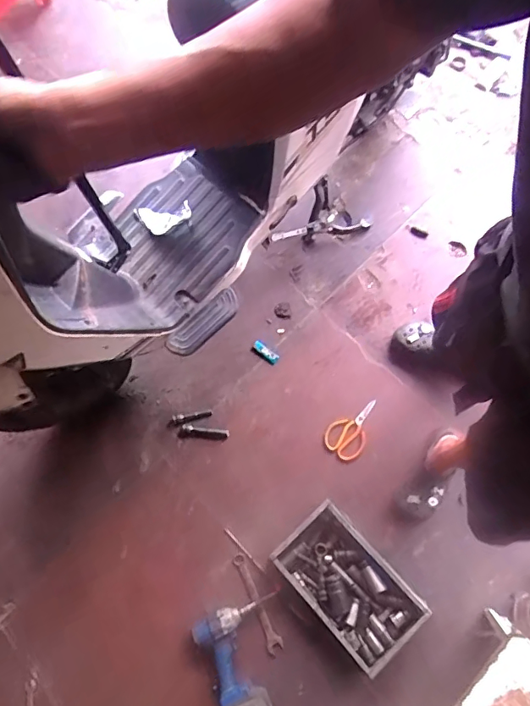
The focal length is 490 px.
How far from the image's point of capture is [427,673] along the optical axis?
3.935 ft

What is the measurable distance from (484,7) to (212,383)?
1.172 metres

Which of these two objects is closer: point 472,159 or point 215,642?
point 215,642

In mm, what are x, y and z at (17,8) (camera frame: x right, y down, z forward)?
(-779, -1083, 1554)

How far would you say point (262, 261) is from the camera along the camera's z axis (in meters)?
1.459

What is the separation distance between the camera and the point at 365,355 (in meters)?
1.355

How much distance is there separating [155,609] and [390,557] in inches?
24.37

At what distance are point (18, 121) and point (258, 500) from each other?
1107 millimetres

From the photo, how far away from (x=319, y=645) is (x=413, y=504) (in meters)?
0.421

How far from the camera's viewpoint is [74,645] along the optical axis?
1.308 metres

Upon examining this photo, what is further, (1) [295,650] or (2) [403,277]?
(2) [403,277]

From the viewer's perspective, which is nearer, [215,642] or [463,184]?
[215,642]

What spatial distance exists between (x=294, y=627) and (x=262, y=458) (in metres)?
0.420

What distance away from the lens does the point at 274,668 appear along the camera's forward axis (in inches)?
47.83

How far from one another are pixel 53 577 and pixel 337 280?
3.716 feet

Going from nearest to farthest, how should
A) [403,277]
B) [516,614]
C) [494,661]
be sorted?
1. [494,661]
2. [516,614]
3. [403,277]

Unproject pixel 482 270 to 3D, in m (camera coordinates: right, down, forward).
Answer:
(0.290, -0.110, 0.659)

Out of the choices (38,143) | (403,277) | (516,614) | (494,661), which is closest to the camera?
(38,143)

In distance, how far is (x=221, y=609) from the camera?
4.040ft

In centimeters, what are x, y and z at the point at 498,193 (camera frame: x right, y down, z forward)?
(65.4, -44.8, 138.6)

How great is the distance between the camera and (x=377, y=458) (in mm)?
1290

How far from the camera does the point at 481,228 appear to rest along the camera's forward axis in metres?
1.388

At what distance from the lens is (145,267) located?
1168mm
